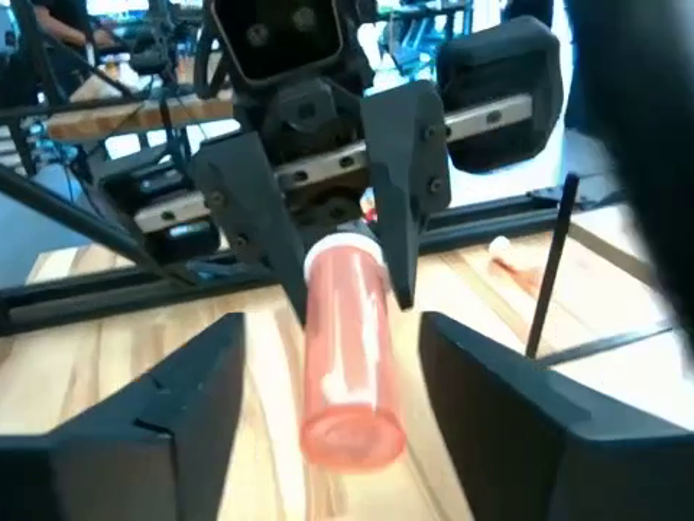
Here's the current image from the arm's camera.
the pinkish-orange bottle width estimate = 0.8 inches
the pinkish-orange bottle depth estimate = 3.6 inches
